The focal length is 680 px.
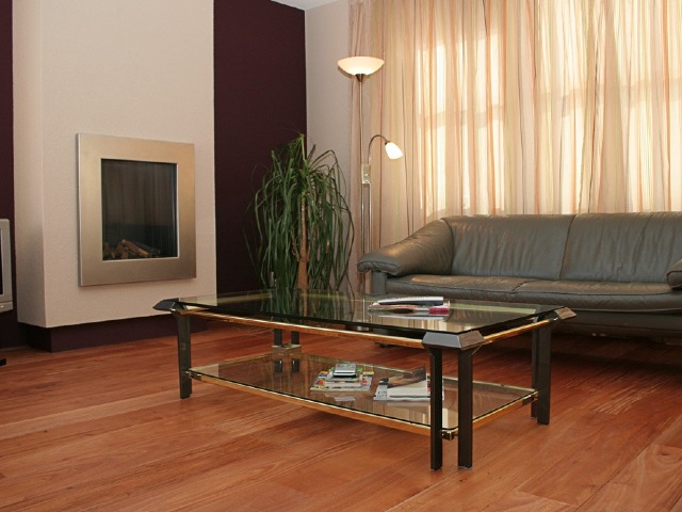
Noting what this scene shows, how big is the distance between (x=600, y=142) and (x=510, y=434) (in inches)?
94.3

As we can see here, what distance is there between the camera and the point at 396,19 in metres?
4.95

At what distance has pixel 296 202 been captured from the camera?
466 cm

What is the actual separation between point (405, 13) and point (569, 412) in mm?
3343

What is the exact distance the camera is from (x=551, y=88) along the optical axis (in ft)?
13.8

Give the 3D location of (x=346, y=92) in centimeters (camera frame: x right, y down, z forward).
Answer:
(5, -128, 536)

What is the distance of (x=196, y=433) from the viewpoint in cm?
228

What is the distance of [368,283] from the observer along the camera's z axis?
16.8 ft

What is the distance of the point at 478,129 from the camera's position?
4555 mm

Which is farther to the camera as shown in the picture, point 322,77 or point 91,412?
point 322,77

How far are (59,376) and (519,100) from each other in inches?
123

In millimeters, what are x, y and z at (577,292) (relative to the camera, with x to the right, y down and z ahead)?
(1098, 171, 3178)

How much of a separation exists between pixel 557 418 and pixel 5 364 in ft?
8.90

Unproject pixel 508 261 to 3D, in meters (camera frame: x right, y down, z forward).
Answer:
(1.00, 0.03, 4.07)

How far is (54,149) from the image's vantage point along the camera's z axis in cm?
379

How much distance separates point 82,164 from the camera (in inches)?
152

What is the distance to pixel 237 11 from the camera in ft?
16.9

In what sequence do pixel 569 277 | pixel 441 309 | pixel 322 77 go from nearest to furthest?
pixel 441 309 < pixel 569 277 < pixel 322 77

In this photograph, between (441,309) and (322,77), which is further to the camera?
(322,77)

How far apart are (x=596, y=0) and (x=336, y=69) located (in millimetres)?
2099

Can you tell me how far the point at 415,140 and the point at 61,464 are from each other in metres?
3.48

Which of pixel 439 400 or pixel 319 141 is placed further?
pixel 319 141

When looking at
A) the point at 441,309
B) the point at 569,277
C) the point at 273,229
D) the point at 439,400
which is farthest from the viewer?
the point at 273,229
